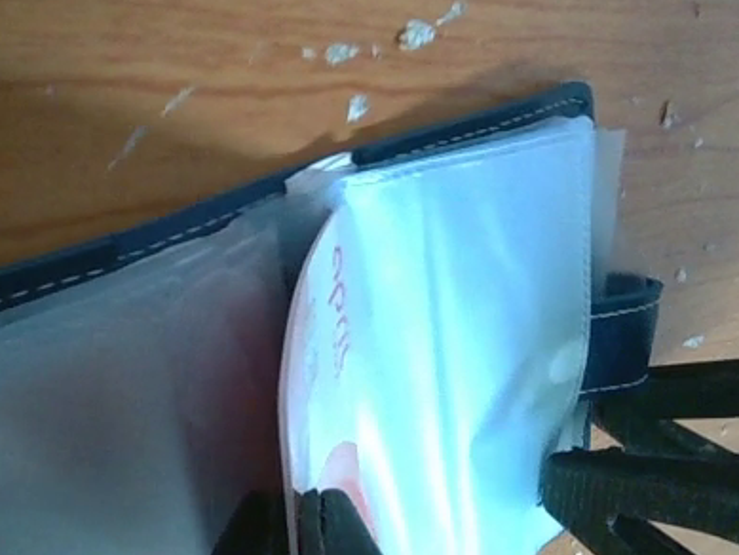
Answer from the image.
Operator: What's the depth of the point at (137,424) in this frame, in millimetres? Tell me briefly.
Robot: That's 100mm.
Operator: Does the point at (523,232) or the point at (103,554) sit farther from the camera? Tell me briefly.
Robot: The point at (523,232) is further.
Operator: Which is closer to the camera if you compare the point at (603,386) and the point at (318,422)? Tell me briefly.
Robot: The point at (318,422), it seems.
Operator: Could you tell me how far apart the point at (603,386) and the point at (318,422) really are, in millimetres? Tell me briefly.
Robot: Somewhere around 77mm.
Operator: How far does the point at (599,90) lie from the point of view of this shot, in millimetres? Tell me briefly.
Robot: It's about 156mm away.
